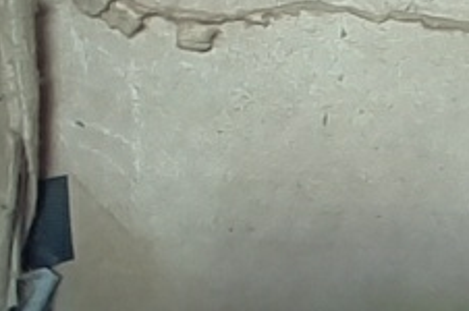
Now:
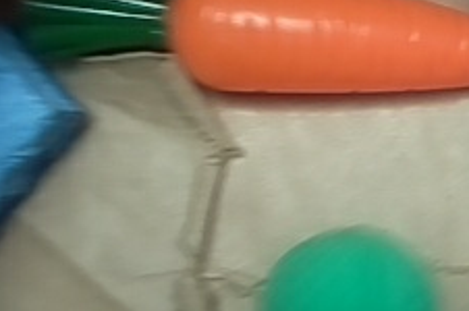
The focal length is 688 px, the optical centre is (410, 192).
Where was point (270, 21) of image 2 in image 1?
out of view
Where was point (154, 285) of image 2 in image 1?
out of view
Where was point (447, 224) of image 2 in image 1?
out of view
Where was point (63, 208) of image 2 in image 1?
out of view
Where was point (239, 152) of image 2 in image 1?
out of view
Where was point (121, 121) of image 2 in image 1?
out of view
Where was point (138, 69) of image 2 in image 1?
out of view
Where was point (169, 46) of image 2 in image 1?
out of view
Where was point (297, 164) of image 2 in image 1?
out of view
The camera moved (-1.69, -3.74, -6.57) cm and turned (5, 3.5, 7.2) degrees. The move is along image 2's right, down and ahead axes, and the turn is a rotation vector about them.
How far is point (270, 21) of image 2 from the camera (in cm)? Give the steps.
Match in image 1: out of view, so can't triangulate
Depth by eye ≈ 14.9 cm
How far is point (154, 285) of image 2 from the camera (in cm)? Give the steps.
Match in image 1: out of view, so can't triangulate
Depth by eye ≈ 16.6 cm
